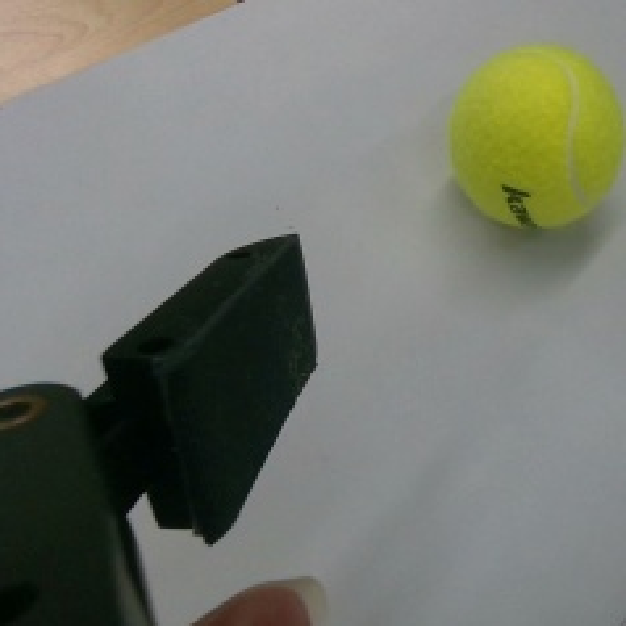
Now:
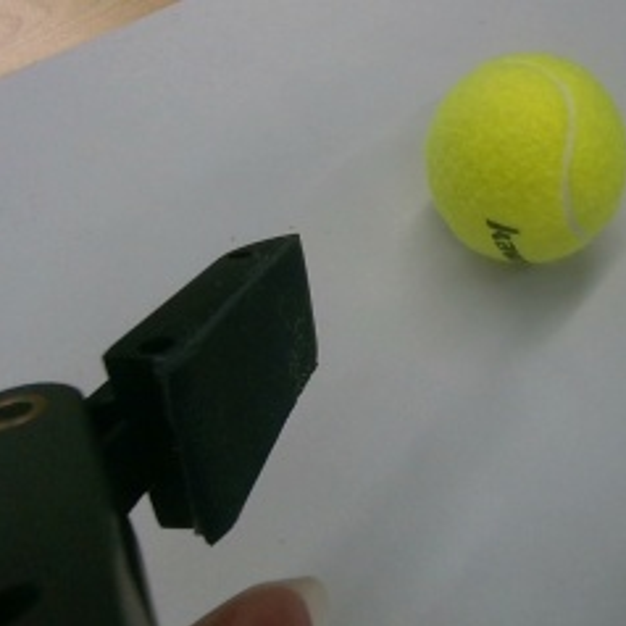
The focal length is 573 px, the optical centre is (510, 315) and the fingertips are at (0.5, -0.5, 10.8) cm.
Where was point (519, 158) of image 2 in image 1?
[530, 129]
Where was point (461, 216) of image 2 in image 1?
[479, 183]
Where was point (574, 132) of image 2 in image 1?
[577, 108]
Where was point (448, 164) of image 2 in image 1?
[469, 137]
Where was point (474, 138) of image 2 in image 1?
[492, 113]
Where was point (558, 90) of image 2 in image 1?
[564, 73]
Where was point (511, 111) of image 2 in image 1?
[523, 90]
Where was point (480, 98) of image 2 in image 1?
[496, 80]
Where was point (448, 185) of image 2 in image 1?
[468, 155]
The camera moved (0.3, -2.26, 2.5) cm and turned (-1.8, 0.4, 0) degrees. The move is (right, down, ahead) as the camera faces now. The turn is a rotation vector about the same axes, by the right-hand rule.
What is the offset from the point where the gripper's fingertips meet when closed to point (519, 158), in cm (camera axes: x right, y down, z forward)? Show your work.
Match in image 1: (530, 129)
Lens distortion: small
Without the rotation = (530, 129) rotated by (1.8, -0.4, 0) degrees = (526, 109)
Disparity in y = 109 − 158 = -49 px
Pixels from centre = 109 − 315 = -206 px
Depth = (focal length × move down − pixels from centre × move ahead) / disparity = (573 × (-2.26) − (-206) × 2.5) / (-49) = (-1294.98 − (-515)) / (-49) = -779.98 / (-49) = 15.9 cm
Right of the camera = (x − centre x) × depth / focal length = (519 − 510) × 15.9 / 573 = 0.2 cm
Down from the camera = (y − centre y) × depth / focal length = (158 − 315) × 15.9 / 573 = -4.4 cm
Offset = (right, down, depth) − fingertips = (0.2, -4.4, 15.9) − (0.5, -0.5, 10.8) = (-0.3, -3.9, 5.1) cm
If I closed now, would that point be between the fingertips? no
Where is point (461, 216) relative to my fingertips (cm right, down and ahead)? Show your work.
Match in image 1: (479, 183)
Lens distortion: small
Without the rotation = (479, 183) rotated by (1.8, -0.4, 0) degrees = (475, 164)
Disparity in y = 164 − 216 = -52 px
Pixels from centre = 164 − 315 = -151 px
Depth = (focal length × move down − pixels from centre × move ahead) / disparity = (573 × (-2.26) − (-151) × 2.5) / (-52) = (-1294.98 − (-377.5)) / (-52) = -917.48 / (-52) = 17.6 cm
Right of the camera = (x − centre x) × depth / focal length = (461 − 510) × 17.6 / 573 = -1.5 cm
Down from the camera = (y − centre y) × depth / focal length = (216 − 315) × 17.6 / 573 = -3.0 cm
Offset = (right, down, depth) − fingertips = (-1.5, -3.0, 17.6) − (0.5, -0.5, 10.8) = (-2.0, -2.5, 6.8) cm
If I closed now, would that point be between the fingertips? no
